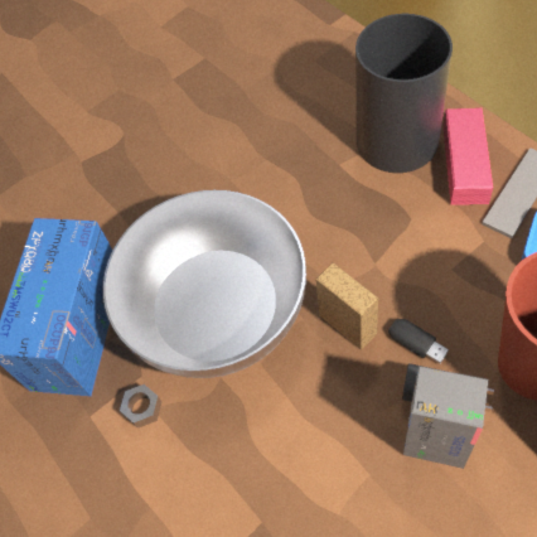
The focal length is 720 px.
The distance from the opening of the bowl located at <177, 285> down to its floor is 0.049 meters.
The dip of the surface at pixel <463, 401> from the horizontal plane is 0°.
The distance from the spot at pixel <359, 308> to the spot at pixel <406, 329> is 0.063 meters.
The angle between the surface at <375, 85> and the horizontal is 90°.
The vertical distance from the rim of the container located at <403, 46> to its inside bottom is 0.110 meters.
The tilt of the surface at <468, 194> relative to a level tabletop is 89°.
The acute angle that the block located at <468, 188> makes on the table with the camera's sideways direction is 87°.
